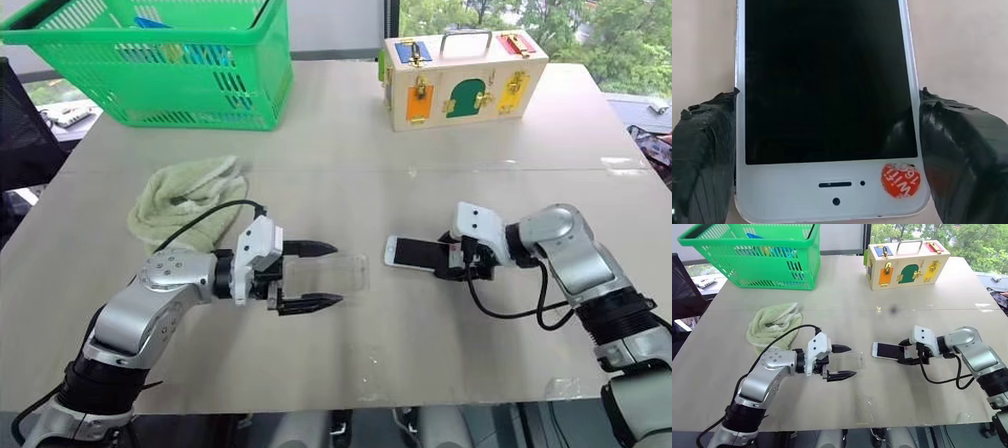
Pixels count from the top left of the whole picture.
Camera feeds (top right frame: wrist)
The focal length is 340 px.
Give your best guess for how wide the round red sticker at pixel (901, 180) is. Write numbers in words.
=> Eleven millimetres
